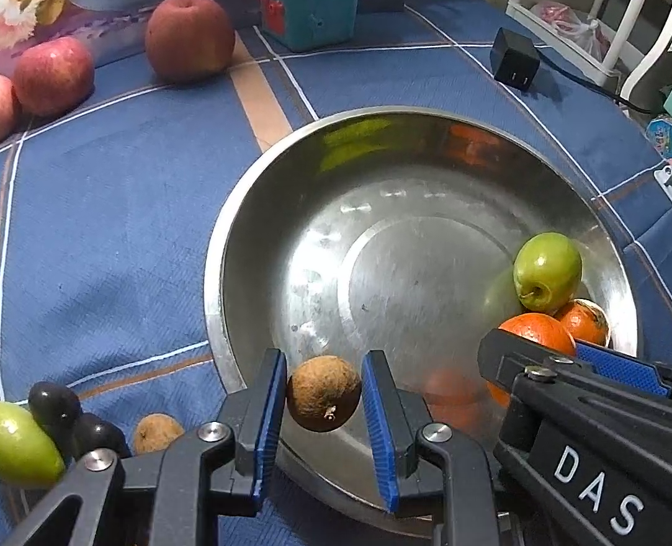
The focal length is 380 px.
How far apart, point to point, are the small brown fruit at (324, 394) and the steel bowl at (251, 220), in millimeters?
98 mm
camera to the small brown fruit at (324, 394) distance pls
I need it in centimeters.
11.6 cm
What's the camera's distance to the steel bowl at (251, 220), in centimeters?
18.1 cm
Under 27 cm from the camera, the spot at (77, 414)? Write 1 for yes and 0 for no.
1
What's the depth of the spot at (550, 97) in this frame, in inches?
12.7 in
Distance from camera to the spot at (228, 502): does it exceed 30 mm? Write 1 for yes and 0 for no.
1
